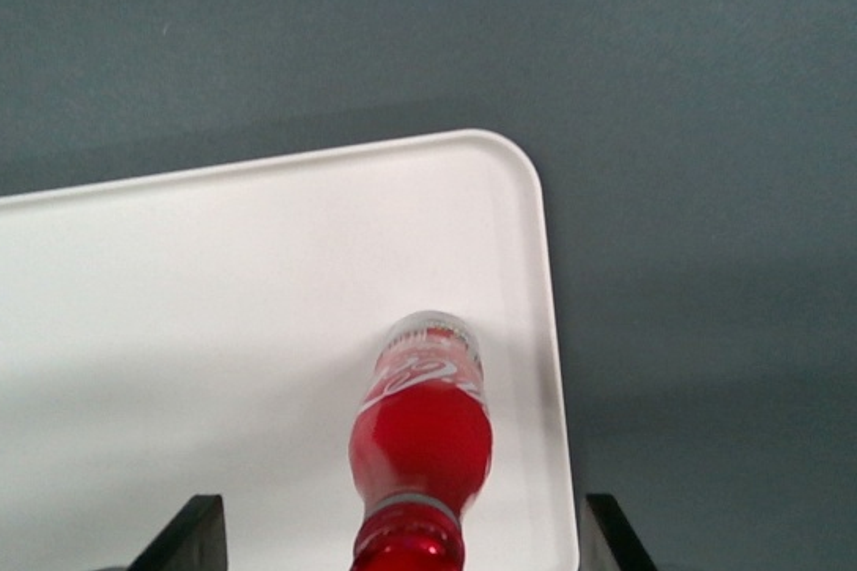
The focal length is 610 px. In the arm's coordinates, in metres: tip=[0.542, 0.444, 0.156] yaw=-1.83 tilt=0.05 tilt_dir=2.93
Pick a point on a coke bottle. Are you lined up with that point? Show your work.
Coke bottle: at (419, 450)
Spot straight below the gripper: (404, 453)
Error right in the picture ≈ 0.005 m
Error up in the picture ≈ -0.002 m
Picture right, in the arm's axes = (cos(yaw), sin(yaw)) = (cos(-1.83), sin(-1.83)) = (-0.256, -0.967)
Picture up, in the arm's axes = (-sin(yaw), cos(yaw)) = (0.967, -0.256)
Move = error right × picture right + error up × picture up = 0.005 × (-0.256, -0.967) + (-0.002) × (0.967, -0.256) = (-0.003, -0.004) m
New position = tip + move = (0.542, 0.444) + (-0.003, -0.004) = (0.539, 0.440) m
Distance to move = √((-0.003)² + (-0.004)²) = 0.005 m
Lined up (within 0.02 m)? 0.005 < 0.02, so yes
